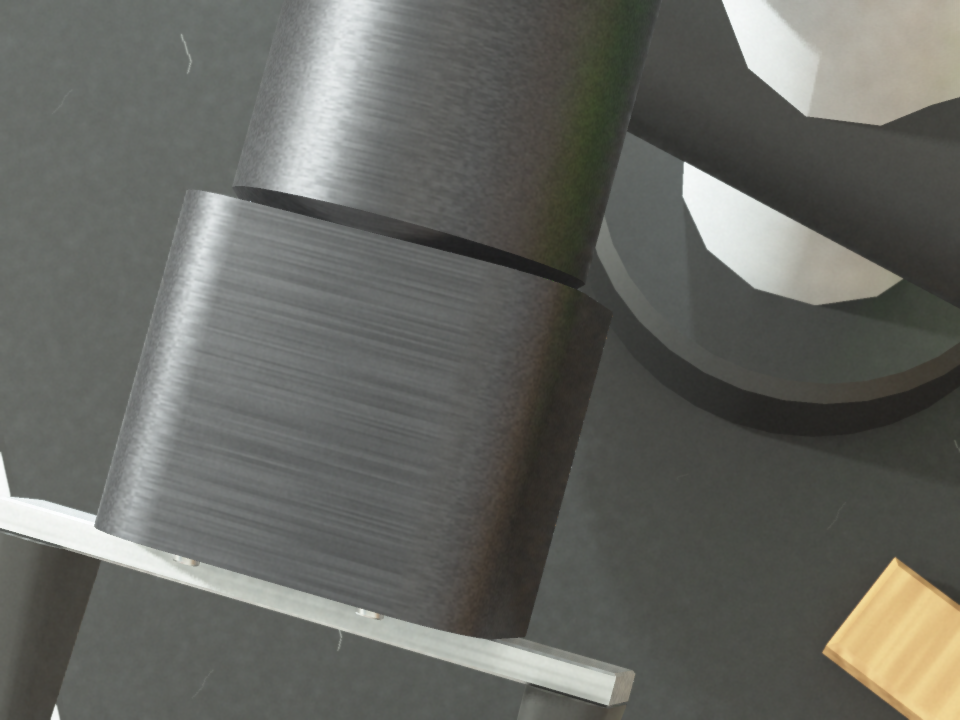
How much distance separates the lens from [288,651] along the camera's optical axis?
0.67 m

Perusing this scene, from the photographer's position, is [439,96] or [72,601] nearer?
[439,96]

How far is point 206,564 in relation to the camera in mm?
458

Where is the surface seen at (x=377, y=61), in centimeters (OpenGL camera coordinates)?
(-1.7, 5.0, -43.6)

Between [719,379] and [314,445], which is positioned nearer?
[314,445]

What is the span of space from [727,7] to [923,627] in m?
0.19

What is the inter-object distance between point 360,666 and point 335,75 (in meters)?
0.26

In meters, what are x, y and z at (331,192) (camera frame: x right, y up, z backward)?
(-0.025, 0.028, -0.436)

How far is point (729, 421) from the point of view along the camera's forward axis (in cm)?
68.9

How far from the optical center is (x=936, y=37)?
1.680 feet

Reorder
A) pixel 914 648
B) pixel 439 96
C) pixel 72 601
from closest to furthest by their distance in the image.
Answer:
pixel 439 96, pixel 72 601, pixel 914 648

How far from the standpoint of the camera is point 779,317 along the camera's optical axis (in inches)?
26.21

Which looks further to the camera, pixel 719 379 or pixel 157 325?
pixel 719 379

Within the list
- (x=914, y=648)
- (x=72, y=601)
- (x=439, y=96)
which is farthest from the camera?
(x=914, y=648)

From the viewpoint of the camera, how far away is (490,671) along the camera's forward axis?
445mm

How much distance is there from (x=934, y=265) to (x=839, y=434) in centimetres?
11.9

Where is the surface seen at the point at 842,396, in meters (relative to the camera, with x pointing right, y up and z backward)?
(0.092, -0.009, -0.661)

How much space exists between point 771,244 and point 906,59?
0.407 feet

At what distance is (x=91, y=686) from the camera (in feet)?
2.19

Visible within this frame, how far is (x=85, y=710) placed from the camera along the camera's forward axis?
666 millimetres

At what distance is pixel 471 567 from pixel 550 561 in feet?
0.81

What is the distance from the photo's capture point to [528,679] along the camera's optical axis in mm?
444

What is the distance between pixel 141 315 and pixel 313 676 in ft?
0.36
